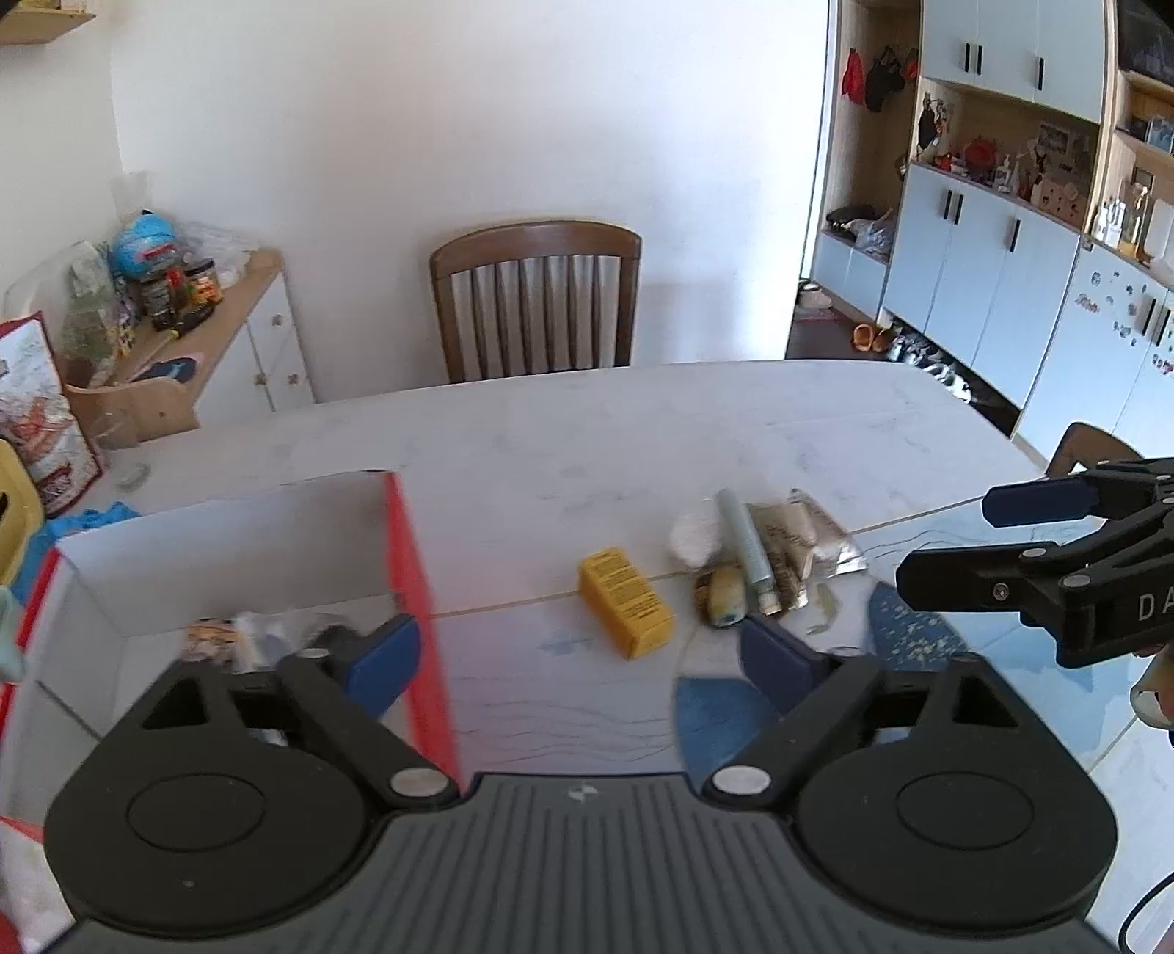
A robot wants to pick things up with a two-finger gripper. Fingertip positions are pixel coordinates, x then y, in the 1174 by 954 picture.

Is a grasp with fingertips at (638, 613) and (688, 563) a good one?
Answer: No

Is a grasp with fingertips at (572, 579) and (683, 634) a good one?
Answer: Yes

